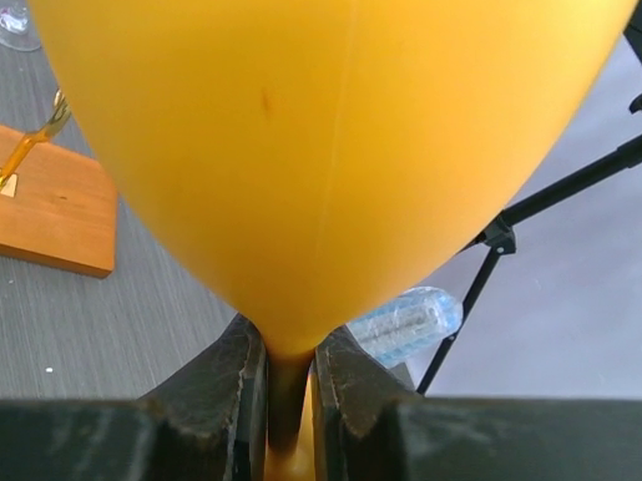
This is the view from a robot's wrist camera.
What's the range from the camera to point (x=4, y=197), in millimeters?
445 millimeters.
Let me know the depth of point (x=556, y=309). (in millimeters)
704 millimeters.
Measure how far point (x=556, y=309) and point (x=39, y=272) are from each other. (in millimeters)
605 millimeters.
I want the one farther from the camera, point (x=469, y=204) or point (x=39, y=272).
Point (x=39, y=272).
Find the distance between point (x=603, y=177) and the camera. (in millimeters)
488 millimeters.
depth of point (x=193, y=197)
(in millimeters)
64 millimeters.
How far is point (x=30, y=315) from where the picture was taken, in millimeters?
437 millimeters.
